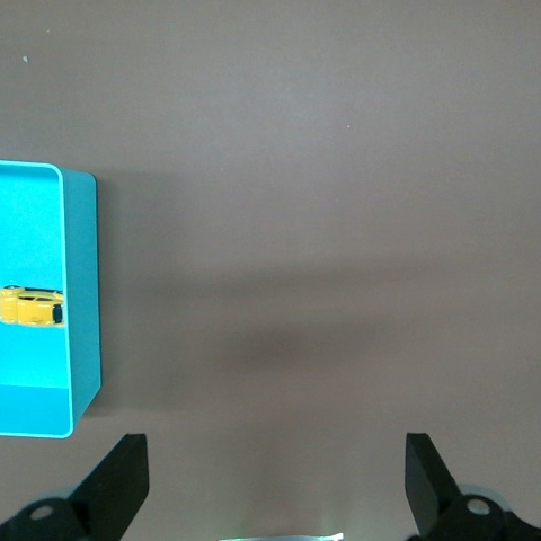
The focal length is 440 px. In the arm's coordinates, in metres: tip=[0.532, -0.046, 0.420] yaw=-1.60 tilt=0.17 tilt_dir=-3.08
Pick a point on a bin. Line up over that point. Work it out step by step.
Bin: at (82, 293)
Where the gripper would land: (292, 242)
Error right in the image ~ -0.253 m
Error up in the image ~ -0.044 m
Image right, in the arm's axes = (cos(yaw), sin(yaw)) = (cos(-1.60), sin(-1.60)) = (-0.029, -1.000)
Image up, in the arm's axes = (-sin(yaw), cos(yaw)) = (1.000, -0.029)
Move = error right * image right + error up * image up = -0.253 * (-0.029, -1.000) + (-0.044) * (1.000, -0.029) = (-0.037, 0.254) m
New position = tip + move = (0.532, -0.046) + (-0.037, 0.254) = (0.495, 0.208) m
Distance to move = sqrt((-0.037)**2 + 0.254**2) = 0.257 m
Lined up before the move (within 0.02 m)? 0.257 >= 0.02, so no
